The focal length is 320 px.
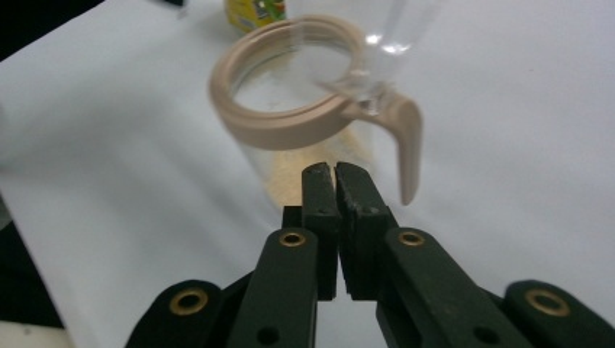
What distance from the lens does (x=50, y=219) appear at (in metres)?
0.26

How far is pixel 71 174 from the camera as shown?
0.29 metres

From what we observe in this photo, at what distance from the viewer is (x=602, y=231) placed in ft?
0.55

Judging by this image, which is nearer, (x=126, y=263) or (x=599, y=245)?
(x=599, y=245)

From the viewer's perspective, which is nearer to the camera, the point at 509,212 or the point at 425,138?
the point at 509,212

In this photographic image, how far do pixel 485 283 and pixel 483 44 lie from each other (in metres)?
0.20

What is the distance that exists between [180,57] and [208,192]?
0.19m

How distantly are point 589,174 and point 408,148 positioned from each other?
0.14m

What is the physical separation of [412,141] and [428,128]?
110mm

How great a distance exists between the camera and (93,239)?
239mm

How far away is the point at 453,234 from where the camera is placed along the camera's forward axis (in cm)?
18.2

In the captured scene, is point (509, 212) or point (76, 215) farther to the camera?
point (76, 215)

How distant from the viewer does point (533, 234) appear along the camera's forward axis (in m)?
0.17

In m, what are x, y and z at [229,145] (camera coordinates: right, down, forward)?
(-0.064, -0.023, 0.262)

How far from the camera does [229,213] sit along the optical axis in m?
0.23

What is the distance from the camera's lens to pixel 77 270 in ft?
0.75

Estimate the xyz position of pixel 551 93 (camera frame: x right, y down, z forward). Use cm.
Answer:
(17.4, -5.7, 22.2)

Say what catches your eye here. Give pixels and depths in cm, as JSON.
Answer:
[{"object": "beige collar", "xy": [280, 121], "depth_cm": 13.2}]
